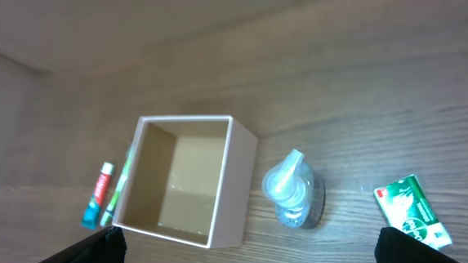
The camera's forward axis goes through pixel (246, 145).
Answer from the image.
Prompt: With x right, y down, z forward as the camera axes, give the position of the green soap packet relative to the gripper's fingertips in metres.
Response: (0.196, 0.030, 0.240)

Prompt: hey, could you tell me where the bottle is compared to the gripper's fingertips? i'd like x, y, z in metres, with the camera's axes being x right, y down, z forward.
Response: (0.047, 0.008, 0.180)

